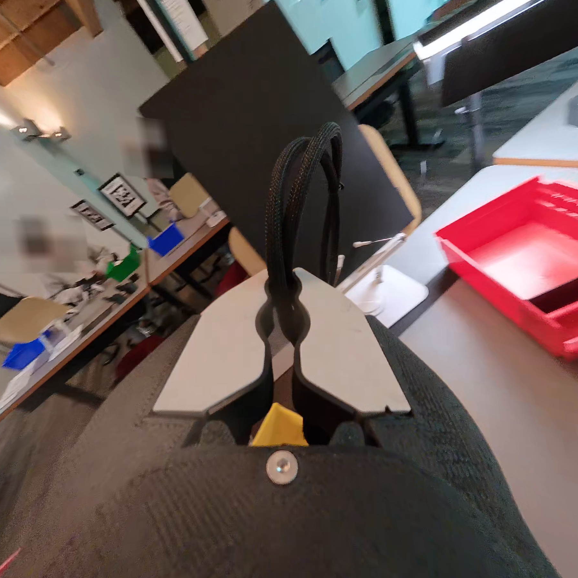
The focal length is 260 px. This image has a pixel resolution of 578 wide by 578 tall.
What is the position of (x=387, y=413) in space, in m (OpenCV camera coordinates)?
(0.024, 0.031, 0.064)

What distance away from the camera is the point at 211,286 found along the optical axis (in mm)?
2650

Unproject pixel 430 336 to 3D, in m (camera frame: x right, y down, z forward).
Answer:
(0.283, 0.097, 0.528)

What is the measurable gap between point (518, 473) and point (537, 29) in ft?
1.97

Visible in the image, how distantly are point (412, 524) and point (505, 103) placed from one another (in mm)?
3007

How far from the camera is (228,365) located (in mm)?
75

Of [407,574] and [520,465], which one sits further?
[520,465]

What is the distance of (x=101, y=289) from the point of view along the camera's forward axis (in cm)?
186.3

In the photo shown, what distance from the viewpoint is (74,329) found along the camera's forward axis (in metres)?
1.69

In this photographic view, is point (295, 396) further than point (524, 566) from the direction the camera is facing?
Yes

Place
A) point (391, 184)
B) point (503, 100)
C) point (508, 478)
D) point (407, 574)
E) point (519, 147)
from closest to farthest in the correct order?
point (407, 574) → point (508, 478) → point (391, 184) → point (519, 147) → point (503, 100)

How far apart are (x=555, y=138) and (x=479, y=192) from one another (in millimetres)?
206

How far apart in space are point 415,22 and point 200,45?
4.49 m

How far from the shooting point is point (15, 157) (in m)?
3.09

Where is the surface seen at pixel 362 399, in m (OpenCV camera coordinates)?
(0.019, 0.029, 0.067)

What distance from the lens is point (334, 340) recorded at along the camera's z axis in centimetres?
8.5

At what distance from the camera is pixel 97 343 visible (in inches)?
62.41

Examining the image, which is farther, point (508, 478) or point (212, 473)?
point (508, 478)

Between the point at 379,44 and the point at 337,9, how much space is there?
0.93 meters

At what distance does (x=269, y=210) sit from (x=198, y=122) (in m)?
0.42

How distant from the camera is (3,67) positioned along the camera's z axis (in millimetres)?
4295

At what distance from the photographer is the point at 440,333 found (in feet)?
1.71

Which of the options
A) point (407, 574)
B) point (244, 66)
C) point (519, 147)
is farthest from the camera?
point (519, 147)
